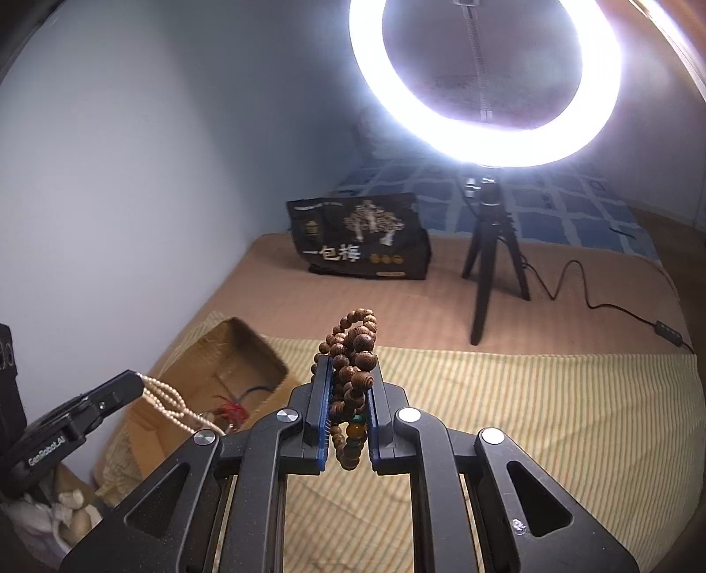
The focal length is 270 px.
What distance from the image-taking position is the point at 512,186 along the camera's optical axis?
0.619 metres

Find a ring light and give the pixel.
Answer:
(486, 79)

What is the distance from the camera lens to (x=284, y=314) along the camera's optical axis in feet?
1.507

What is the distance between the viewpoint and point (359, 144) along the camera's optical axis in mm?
1011

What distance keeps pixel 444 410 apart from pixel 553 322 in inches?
7.89

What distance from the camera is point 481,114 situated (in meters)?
0.187

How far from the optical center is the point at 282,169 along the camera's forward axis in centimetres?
70.6

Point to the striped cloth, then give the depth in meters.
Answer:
(530, 419), 0.218 meters

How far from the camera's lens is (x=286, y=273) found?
0.547 meters

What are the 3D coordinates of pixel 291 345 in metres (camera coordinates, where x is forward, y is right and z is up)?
(0.395, -0.085, -0.079)

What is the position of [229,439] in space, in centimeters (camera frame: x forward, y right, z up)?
(7.1, -3.7, -4.6)

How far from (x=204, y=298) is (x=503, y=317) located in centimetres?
59.1

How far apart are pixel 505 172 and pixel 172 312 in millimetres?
997

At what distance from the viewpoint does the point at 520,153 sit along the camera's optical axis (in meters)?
0.185

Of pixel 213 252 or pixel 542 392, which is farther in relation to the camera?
pixel 213 252

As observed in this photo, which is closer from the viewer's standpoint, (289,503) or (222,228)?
(289,503)

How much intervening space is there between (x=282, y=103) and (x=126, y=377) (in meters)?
0.800

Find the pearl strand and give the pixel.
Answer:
[170,399]

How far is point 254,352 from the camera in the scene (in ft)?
1.290

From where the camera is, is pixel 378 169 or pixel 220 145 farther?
pixel 378 169

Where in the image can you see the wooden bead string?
[353,366]
